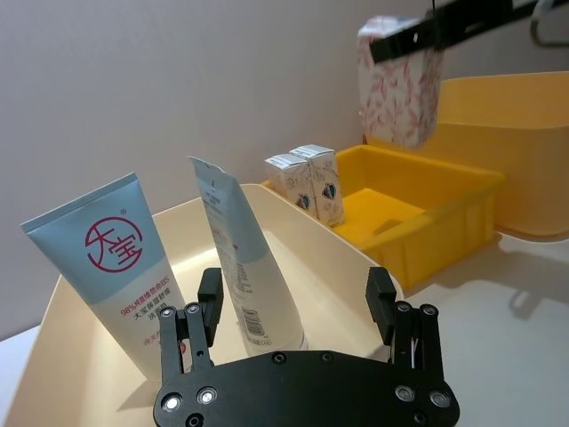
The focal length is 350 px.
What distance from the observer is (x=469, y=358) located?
0.827ft

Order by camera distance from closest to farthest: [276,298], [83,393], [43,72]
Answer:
1. [276,298]
2. [83,393]
3. [43,72]

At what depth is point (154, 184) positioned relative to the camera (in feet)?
1.479

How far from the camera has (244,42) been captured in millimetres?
440

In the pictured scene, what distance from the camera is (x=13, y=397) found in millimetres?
218

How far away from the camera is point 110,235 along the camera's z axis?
0.780 feet

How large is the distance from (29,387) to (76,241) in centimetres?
10.9

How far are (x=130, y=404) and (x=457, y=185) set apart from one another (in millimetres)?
381

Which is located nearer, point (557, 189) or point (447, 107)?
point (557, 189)

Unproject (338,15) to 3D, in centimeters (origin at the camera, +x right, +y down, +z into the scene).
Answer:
(7.5, -27.3, 47.5)

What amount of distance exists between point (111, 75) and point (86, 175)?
4.77 inches

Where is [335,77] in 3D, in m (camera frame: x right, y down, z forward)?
(0.075, -0.197, 0.502)

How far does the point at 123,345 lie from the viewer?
9.83 inches

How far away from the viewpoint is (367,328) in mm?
292

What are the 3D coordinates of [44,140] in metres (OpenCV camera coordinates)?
(-0.269, -0.084, 0.389)

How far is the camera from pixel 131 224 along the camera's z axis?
24.8cm

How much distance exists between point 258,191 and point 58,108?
247 millimetres

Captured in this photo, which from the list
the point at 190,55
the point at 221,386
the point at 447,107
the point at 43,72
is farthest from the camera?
the point at 447,107

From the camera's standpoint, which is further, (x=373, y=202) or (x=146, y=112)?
(x=373, y=202)

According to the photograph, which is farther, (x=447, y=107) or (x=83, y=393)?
(x=447, y=107)

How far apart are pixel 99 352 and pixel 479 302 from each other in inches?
14.30

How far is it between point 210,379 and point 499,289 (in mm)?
283

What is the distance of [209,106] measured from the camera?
448 millimetres
